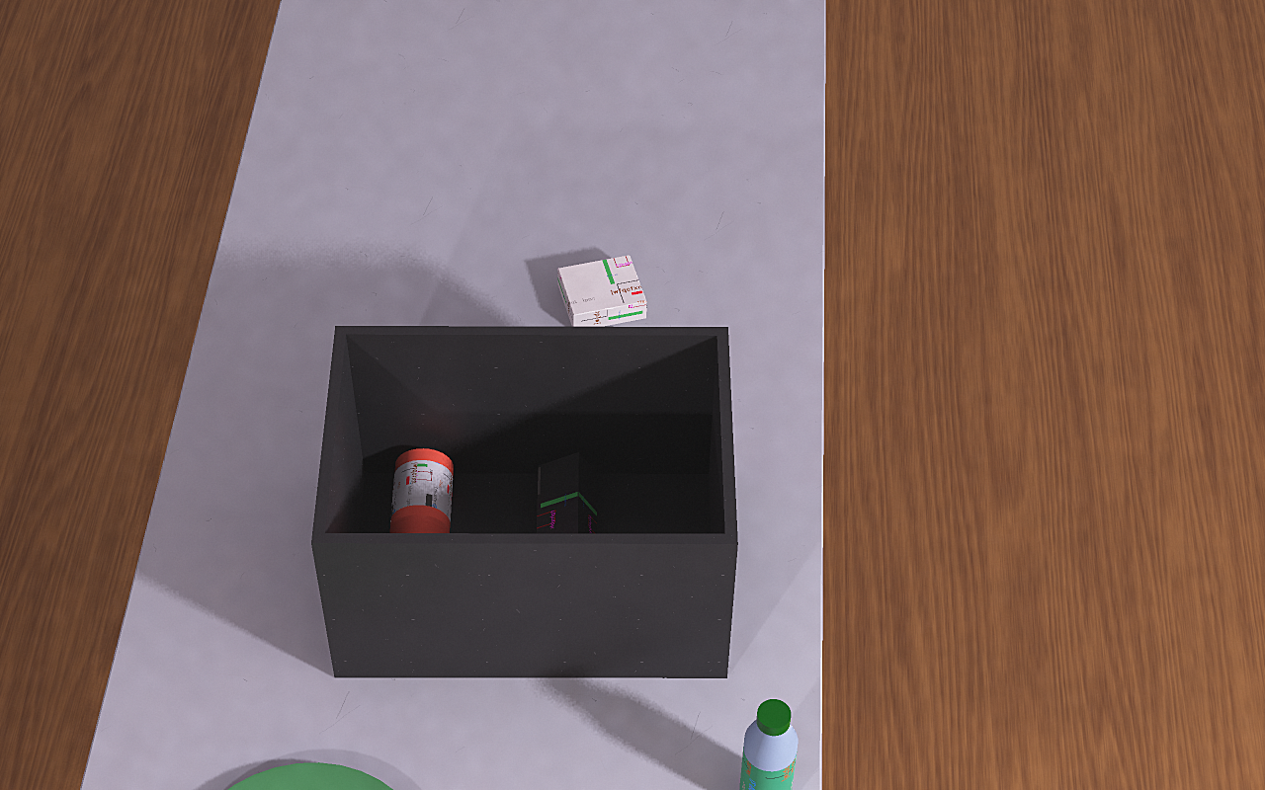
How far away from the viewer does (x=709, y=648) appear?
2.072 m

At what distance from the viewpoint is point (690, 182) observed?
255.3cm

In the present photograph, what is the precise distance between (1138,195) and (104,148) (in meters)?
1.761

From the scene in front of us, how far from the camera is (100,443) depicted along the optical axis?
10.864 feet

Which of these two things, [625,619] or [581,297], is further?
[581,297]

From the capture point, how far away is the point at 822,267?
246.7 centimetres

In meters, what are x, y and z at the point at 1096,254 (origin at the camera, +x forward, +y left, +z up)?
(3.591, -0.764, 0.232)

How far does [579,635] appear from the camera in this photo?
6.739 feet

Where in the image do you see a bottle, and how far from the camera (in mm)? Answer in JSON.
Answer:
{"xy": [769, 749], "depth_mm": 1929}

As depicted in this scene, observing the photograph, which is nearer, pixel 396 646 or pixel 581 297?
pixel 396 646

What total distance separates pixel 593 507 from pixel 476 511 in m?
0.124

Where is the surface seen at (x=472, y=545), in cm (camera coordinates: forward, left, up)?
(194.3, 14.2, -13.4)

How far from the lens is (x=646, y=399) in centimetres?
217.7

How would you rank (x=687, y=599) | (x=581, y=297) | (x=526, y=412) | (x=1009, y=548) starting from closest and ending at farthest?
(x=687, y=599) < (x=526, y=412) < (x=581, y=297) < (x=1009, y=548)

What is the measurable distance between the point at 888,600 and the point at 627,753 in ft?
3.764

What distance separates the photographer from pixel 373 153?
257.8 cm

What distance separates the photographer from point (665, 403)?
2182 mm

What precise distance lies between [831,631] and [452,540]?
1.262 m
